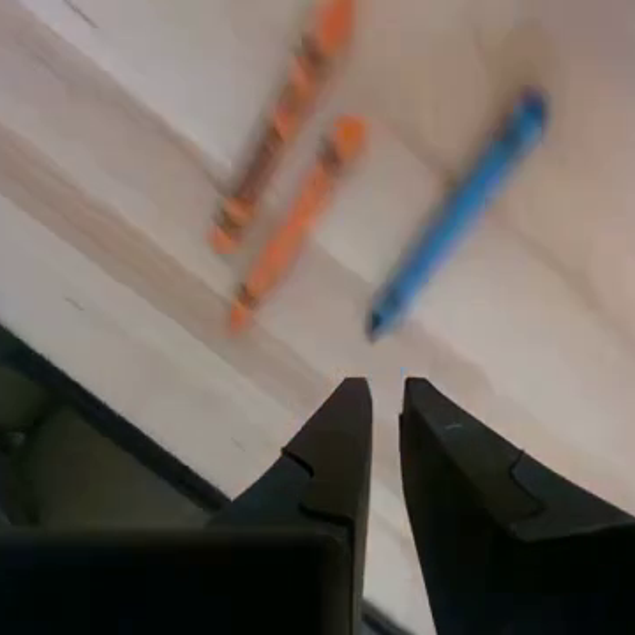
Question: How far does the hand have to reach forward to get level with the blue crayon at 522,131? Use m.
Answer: about 0.060m

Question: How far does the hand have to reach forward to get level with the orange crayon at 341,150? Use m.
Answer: about 0.077m

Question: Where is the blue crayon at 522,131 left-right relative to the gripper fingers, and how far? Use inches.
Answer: right 1.4in

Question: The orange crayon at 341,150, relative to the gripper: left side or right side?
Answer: left

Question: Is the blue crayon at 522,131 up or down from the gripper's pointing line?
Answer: up

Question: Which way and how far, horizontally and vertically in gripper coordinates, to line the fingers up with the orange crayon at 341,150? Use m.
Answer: left 0.010m, up 0.041m

